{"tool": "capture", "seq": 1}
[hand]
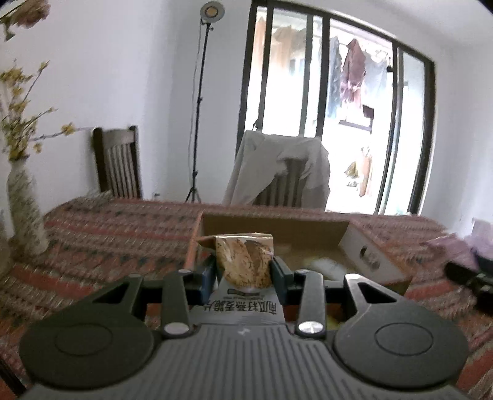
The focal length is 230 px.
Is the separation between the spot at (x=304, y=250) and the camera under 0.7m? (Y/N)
Y
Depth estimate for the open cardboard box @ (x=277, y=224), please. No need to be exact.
0.5m
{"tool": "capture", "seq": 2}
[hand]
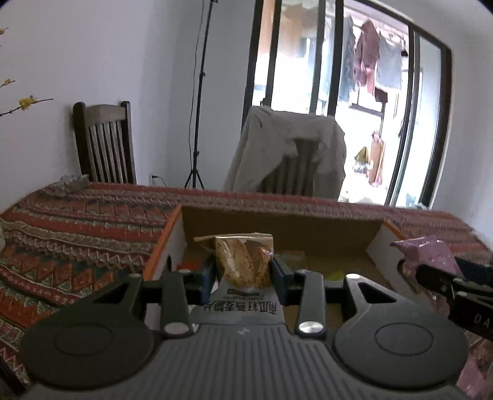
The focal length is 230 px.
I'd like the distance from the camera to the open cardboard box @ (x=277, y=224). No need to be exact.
0.3m
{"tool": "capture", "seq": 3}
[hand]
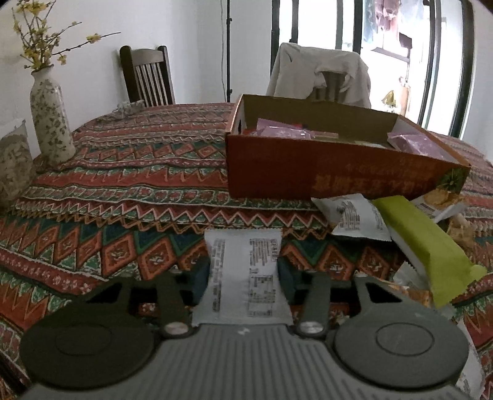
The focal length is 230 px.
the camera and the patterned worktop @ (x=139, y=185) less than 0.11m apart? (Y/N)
N
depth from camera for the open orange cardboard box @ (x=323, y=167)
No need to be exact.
0.2m
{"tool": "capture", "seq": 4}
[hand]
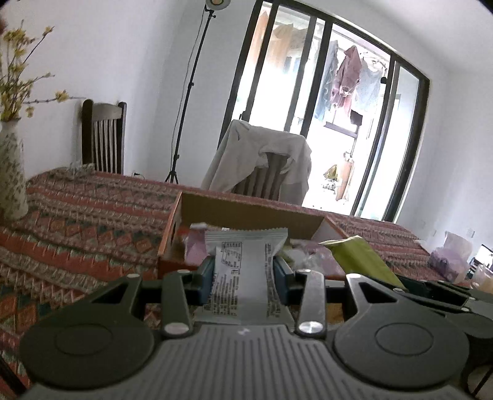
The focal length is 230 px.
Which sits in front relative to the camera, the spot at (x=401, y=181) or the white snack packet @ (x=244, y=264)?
the white snack packet @ (x=244, y=264)
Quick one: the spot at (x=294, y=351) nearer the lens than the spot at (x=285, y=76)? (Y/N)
Y
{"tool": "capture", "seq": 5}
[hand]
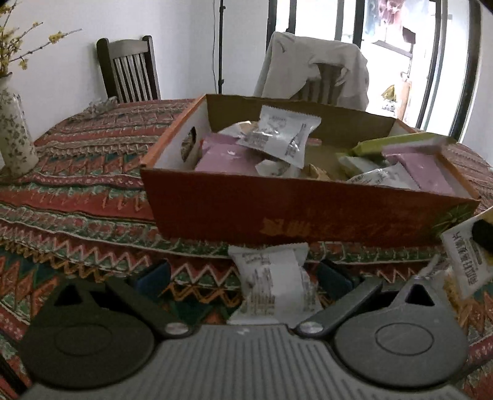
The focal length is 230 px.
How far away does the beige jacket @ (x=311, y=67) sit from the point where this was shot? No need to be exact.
0.9m
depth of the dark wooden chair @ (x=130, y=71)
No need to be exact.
0.7m
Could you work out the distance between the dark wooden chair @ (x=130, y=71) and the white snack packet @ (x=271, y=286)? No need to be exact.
1.0m
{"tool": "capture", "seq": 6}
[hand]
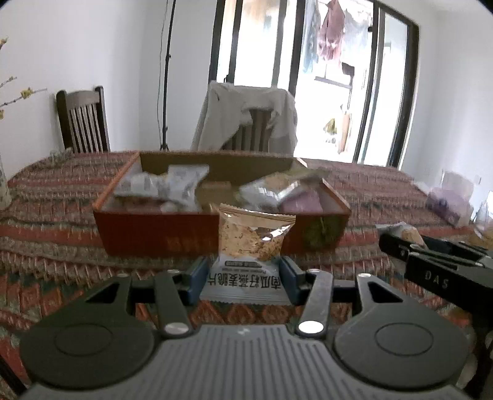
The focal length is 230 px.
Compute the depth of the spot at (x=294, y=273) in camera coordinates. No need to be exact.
0.1m
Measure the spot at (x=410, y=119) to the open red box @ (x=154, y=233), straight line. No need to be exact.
3.0m
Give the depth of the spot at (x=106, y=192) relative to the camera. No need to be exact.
0.3m
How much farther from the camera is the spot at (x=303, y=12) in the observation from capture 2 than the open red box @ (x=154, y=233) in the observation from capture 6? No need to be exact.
1.3m
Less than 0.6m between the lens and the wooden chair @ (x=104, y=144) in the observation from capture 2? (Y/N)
N
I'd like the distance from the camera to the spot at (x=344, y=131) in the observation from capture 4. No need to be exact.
3.7m
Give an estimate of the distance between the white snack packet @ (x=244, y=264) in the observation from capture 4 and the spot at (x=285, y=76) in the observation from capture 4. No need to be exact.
2.2m
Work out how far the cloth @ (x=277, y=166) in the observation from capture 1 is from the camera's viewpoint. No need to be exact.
1.2m
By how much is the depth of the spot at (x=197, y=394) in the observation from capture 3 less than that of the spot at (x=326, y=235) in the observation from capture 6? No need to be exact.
0.3m
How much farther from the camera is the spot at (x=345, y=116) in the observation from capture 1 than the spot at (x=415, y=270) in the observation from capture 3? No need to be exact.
3.0m
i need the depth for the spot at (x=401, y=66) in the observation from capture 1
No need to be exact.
1.8m
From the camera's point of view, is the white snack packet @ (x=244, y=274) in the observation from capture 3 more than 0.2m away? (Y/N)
N
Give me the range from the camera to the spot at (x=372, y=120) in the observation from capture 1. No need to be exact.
3.3m
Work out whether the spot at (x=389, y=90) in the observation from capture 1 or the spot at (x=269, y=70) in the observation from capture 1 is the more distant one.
the spot at (x=389, y=90) in the observation from capture 1
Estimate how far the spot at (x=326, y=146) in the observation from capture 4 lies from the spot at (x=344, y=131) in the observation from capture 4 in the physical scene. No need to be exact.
0.5m
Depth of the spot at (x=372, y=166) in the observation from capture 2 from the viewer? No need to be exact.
3.5m
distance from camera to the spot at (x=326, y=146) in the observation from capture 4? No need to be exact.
3.8m
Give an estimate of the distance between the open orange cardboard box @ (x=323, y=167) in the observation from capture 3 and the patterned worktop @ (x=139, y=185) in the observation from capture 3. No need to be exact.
0.2m
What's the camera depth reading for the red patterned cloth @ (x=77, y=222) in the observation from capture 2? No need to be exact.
0.3m
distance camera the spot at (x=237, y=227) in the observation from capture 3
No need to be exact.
0.2m
